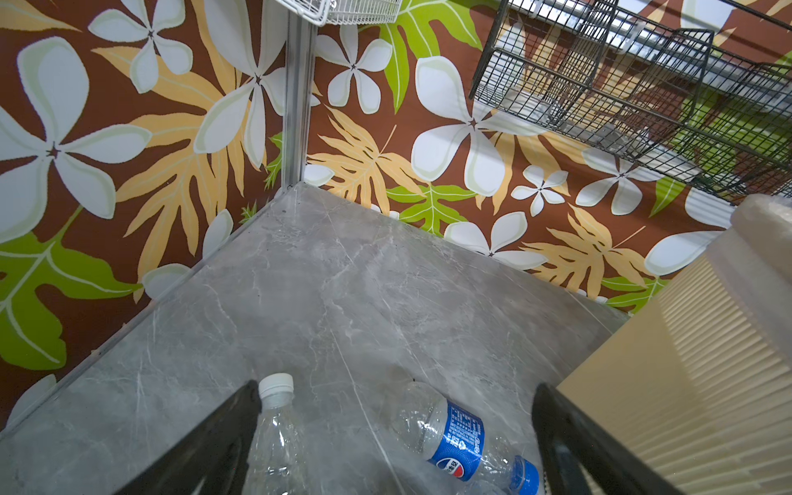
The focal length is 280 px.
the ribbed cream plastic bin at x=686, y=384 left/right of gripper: right
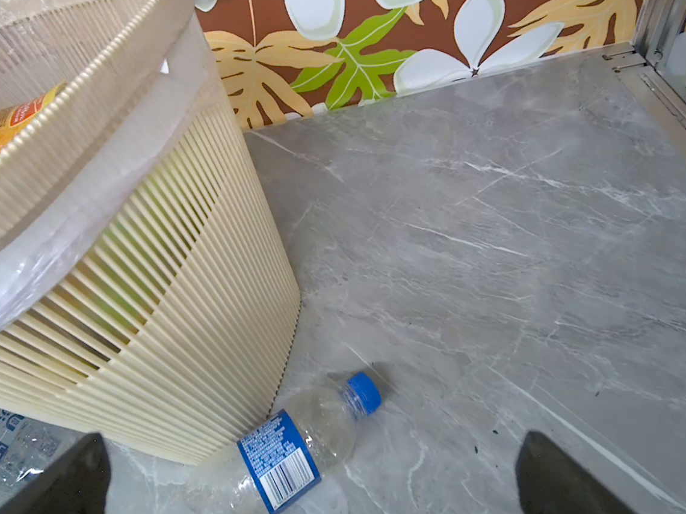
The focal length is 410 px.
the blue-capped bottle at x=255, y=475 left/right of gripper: left
